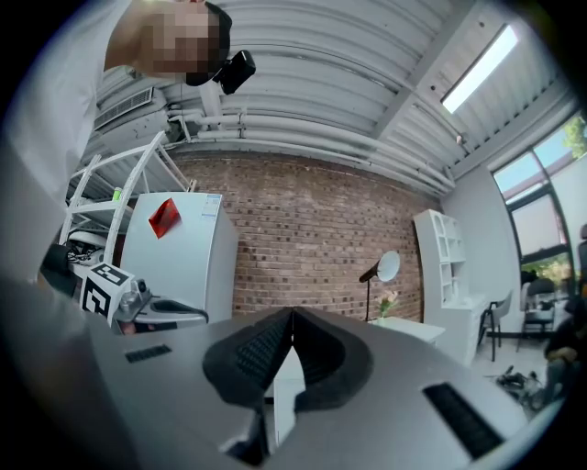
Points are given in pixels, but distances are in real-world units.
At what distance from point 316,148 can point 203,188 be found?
130.9 centimetres

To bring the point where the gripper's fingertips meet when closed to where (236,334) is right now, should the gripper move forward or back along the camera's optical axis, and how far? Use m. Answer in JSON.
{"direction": "back", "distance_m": 0.044}

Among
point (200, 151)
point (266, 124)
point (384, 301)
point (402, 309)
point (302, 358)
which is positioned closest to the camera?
point (302, 358)

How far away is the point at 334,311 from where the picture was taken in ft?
3.655

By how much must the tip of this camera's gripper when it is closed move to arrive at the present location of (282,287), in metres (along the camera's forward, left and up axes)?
(0.999, 0.080, -0.381)

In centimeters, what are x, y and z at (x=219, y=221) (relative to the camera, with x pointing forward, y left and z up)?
(61.3, 35.0, 6.5)

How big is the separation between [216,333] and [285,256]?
1.131 metres

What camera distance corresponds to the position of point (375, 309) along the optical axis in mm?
1174

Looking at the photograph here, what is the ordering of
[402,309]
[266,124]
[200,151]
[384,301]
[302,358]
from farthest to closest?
[200,151] > [402,309] > [266,124] > [384,301] > [302,358]

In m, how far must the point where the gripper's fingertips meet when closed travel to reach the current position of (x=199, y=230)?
0.589

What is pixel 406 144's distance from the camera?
1.486 meters

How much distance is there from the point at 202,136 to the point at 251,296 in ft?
5.620

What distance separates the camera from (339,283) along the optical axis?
119.4cm

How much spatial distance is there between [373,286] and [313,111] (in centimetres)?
206.8

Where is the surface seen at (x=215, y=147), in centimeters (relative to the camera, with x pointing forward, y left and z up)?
(142.1, 95.9, 109.2)

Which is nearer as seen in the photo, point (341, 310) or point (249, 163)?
point (341, 310)

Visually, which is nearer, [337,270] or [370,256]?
[337,270]

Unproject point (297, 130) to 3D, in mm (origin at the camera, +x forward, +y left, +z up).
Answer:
(1290, -45, 1128)

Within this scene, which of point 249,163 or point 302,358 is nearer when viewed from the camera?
point 302,358

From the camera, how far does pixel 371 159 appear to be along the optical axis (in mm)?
1532

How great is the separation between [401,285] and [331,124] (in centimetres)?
212.0

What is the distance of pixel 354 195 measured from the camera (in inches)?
59.59

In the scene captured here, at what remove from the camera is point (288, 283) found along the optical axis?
3.686 feet

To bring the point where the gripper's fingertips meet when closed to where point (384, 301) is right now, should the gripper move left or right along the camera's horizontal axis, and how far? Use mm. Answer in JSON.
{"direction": "right", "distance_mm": 662}

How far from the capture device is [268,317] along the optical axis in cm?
9.6

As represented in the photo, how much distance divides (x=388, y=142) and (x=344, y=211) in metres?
1.312

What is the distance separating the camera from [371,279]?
125.6 cm
